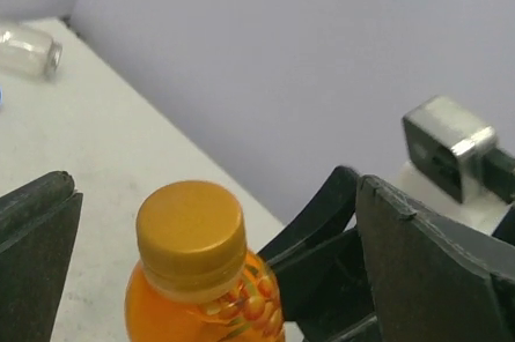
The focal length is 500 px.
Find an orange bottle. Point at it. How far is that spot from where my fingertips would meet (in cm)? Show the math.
Where the fingertips would meet: at (213, 183), depth ≈ 14.9 cm
Orange bottle: at (201, 298), depth ≈ 17.9 cm
Ahead = object depth − fingertip depth = 17.9 − 14.9 = 3.0 cm
Right of the fingertips ≈ -0.5 cm
Down from the fingertips ≈ 4.5 cm
Total distance = √(ahead² + right² + down²) = √(3.0² + (-0.5)² + 4.5²) = 5.4 cm
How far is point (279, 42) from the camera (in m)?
0.822
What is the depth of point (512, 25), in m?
0.675
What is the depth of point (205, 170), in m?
0.842
